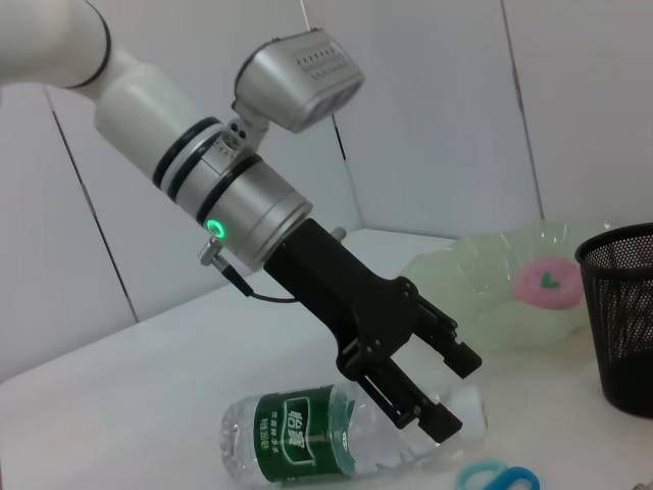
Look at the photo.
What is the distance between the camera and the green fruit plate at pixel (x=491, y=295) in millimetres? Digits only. 620
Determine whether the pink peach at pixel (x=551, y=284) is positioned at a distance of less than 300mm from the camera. no
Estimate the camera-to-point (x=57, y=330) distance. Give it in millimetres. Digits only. 871
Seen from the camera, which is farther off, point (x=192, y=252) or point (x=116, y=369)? point (x=192, y=252)
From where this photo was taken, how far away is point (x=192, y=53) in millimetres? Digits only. 901
